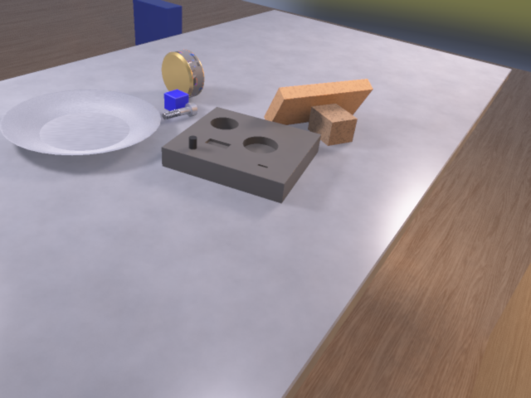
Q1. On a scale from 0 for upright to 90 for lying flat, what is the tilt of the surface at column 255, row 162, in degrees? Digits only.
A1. 89

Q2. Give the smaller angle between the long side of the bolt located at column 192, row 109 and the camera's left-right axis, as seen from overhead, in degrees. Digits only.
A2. 43

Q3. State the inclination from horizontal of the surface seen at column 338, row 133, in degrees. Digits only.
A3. 90

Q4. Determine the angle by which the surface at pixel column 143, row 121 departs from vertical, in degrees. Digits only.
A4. 64

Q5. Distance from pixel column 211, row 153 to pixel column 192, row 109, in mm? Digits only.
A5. 179

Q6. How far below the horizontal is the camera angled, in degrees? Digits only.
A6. 34

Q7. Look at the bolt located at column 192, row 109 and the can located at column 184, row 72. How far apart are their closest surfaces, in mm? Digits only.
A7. 33

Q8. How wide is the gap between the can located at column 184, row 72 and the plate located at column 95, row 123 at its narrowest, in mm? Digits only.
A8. 80

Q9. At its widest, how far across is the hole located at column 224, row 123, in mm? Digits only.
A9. 44

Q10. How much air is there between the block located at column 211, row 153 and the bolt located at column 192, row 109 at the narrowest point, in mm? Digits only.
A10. 38

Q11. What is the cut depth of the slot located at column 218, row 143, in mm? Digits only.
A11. 5

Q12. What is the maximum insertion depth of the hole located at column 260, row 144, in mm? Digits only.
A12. 13

